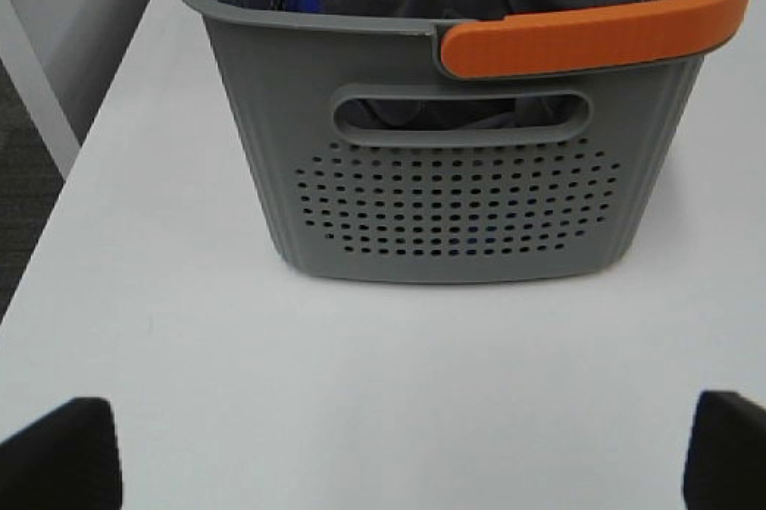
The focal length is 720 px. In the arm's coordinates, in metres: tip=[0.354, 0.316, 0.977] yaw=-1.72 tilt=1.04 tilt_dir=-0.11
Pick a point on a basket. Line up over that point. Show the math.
Basket: pixel (457, 200)
Spot straight below the gripper: below the image
Offset right in the image ≈ 0.022 m
Offset up in the image ≈ 0.212 m
Image right, in the arm's axes = (cos(yaw), sin(yaw)) = (cos(-1.72), sin(-1.72)) = (-0.149, -0.989)
Image up, in the arm's axes = (-sin(yaw), cos(yaw)) = (0.989, -0.149)
Move = offset right × image right + offset up × image up = 0.022 × (-0.149, -0.989) + 0.212 × (0.989, -0.149) = (0.206, -0.053) m
New position = tip + move = (0.354, 0.316) + (0.206, -0.053) = (0.560, 0.263) m
Distance to move = √(0.206² + (-0.053)²) = 0.213 m
Lined up already (within 0.02 m)? 0.213 ≥ 0.02, so no
